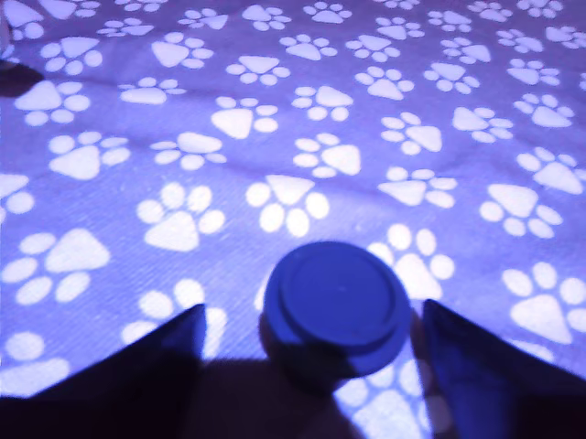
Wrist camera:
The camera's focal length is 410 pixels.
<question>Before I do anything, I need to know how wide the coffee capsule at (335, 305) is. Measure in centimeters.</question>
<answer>3.5cm</answer>
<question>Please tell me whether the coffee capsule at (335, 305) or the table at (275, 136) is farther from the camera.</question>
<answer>the table</answer>
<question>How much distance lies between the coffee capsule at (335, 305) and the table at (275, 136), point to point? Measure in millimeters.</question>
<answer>118mm</answer>
